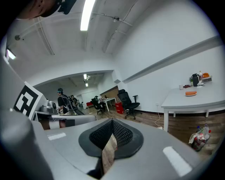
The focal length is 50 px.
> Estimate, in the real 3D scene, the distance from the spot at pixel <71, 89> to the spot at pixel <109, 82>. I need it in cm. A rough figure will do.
428 cm
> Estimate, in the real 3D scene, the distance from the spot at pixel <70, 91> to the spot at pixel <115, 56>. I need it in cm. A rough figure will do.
525 cm
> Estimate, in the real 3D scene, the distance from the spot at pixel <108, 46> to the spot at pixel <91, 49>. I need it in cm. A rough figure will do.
78 cm
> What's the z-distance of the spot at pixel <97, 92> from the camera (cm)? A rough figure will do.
558 cm
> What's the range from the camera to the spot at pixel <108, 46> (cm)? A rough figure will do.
193 cm
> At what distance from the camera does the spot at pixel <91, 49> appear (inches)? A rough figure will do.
77 in
